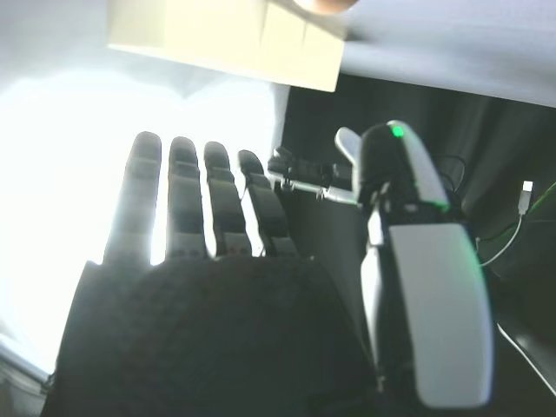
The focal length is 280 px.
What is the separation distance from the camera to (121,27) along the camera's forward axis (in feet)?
0.743

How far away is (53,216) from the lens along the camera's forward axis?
1.279 feet

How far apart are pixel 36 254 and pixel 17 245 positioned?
30 millimetres

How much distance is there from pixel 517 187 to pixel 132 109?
0.850 meters

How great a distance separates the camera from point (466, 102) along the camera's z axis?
2.201 ft

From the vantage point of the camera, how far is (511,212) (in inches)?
26.44

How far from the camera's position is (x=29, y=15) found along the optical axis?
10.69 inches

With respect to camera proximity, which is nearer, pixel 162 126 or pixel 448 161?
pixel 162 126

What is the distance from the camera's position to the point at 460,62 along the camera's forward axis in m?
0.362

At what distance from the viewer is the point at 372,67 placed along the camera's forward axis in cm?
56.3

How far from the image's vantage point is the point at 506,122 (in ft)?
2.057

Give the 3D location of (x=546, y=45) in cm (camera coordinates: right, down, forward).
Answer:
(23.1, -15.4, 22.0)

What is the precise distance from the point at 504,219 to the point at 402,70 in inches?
18.56

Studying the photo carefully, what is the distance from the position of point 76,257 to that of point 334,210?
683mm

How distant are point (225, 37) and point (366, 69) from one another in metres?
0.475

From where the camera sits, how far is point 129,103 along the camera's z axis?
414mm

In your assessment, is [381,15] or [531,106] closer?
[381,15]

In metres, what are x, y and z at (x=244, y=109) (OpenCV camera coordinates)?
(-0.081, -0.268, 0.642)

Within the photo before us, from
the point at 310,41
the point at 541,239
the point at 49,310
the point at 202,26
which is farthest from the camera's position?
the point at 541,239

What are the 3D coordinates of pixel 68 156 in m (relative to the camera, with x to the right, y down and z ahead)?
(-0.299, -0.095, 0.378)

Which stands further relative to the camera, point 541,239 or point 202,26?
point 541,239

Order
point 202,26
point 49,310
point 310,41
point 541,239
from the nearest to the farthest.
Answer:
1. point 202,26
2. point 310,41
3. point 49,310
4. point 541,239
